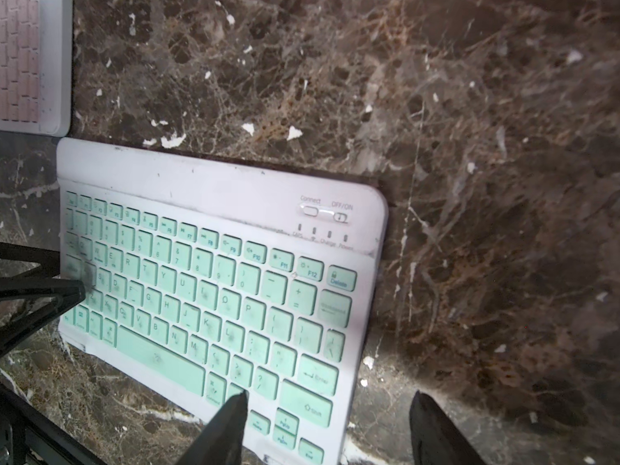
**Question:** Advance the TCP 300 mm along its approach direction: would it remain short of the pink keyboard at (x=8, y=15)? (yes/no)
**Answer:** no

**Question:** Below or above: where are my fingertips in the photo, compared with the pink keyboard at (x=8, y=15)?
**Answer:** below

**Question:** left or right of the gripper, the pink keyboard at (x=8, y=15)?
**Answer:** left

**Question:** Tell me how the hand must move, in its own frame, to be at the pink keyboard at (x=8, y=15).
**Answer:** 256 mm left; 145 mm up; 211 mm forward

